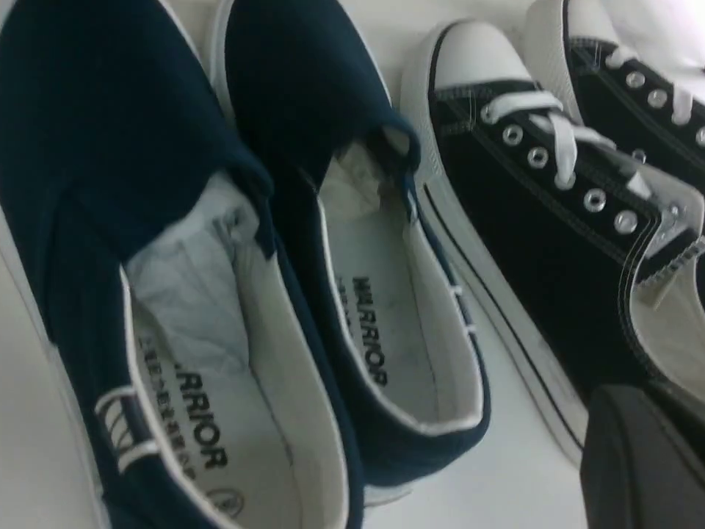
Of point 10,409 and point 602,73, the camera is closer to point 10,409.
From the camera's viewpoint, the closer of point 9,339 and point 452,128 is point 9,339.
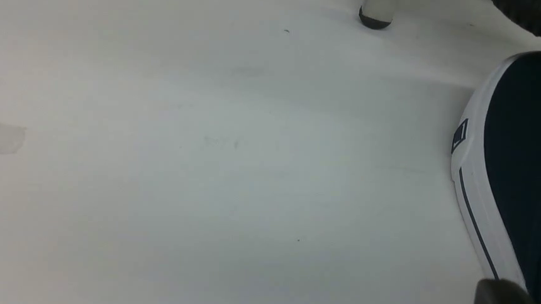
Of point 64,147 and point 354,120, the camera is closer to point 64,147.
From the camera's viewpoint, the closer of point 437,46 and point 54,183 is point 54,183.
